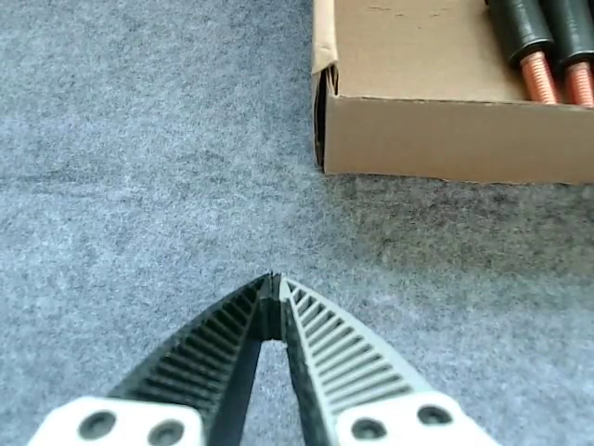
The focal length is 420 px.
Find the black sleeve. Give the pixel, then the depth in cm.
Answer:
(524, 28), 17.1 cm

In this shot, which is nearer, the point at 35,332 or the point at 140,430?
the point at 140,430

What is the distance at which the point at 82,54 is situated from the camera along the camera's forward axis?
196mm

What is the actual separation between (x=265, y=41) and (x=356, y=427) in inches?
6.71

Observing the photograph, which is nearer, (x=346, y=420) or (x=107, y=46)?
(x=346, y=420)

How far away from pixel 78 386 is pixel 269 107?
0.429 ft

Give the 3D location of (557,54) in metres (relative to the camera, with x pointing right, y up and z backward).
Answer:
(0.107, 0.069, -0.172)

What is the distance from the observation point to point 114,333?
0.155 meters

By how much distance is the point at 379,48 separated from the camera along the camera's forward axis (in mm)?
187

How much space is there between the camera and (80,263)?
164 mm

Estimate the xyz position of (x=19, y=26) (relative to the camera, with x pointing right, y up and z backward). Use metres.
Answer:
(-0.136, 0.096, -0.204)

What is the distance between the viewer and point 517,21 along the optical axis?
174 mm

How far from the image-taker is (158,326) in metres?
0.154

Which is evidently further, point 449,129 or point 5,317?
point 5,317

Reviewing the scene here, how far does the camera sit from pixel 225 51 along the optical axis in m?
0.192

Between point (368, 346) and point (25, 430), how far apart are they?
0.431 ft

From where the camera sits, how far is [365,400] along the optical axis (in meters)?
0.079

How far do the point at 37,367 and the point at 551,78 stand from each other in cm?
23.2
